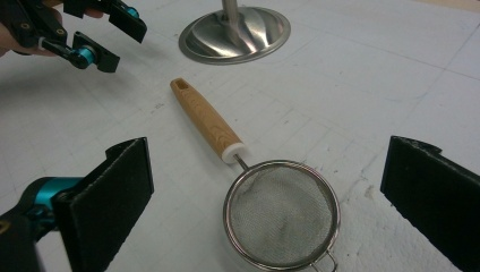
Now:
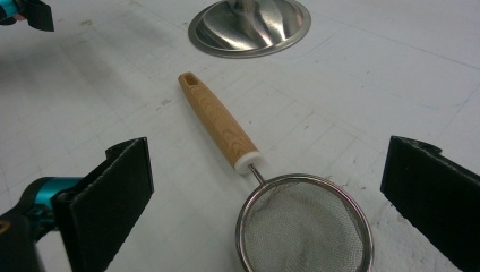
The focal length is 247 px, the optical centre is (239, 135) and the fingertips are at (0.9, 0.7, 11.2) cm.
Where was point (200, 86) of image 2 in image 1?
[190, 90]
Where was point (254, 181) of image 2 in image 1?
[239, 170]
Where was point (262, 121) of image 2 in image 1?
[246, 119]
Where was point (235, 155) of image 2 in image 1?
[222, 147]
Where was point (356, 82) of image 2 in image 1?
[330, 81]
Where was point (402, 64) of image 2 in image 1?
[371, 64]
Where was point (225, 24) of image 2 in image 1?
[213, 34]
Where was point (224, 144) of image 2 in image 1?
[212, 138]
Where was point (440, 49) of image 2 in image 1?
[404, 50]
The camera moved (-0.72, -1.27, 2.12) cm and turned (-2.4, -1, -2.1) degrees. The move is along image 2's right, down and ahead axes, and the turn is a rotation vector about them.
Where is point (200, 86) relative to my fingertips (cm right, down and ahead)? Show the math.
In image 1: (190, 90)
Lens distortion: small
Corrected for the turn = (190, 90) rotated by (2.4, 1, 2.1) degrees = (196, 78)
Shift in y = 78 − 86 = -8 px, too small to triangulate
Depth ≈ 21.2 cm
Right of the camera = (x − centre x) × depth / focal length = (200 − 239) × 21.2 / 247 = -3.3 cm
Down from the camera = (y − centre y) × depth / focal length = (86 − 135) × 21.2 / 247 = -4.2 cm
From the fingertips = (right, down, depth) − fingertips = (-3.3, -4.2, 21.2) − (0.9, 0.7, 11.2) = (-4.2, -4.9, 10.0) cm
Between the fingers? no
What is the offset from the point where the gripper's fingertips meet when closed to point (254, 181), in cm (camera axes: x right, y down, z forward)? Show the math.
In image 1: (239, 170)
Lens distortion: small
Corrected for the turn = (239, 170) rotated by (2.4, 1, 2.1) degrees = (242, 160)
Shift in y = 160 − 181 = -21 px
Pixels from centre = 160 − 135 = 25 px
Depth = (focal length × move down − pixels from centre × move ahead) / shift = (247 × (-1.27) − 25 × 2.12) / (-21) = (-313.69 − 53) / (-21) = -366.69 / (-21) = 17.5 cm
Right of the camera = (x − centre x) × depth / focal length = (254 − 239) × 17.5 / 247 = 1.1 cm
Down from the camera = (y − centre y) × depth / focal length = (181 − 135) × 17.5 / 247 = 3.3 cm
From the fingertips = (right, down, depth) − fingertips = (1.1, 3.3, 17.5) − (0.9, 0.7, 11.2) = (0.2, 2.6, 6.3) cm
Between the fingers? no
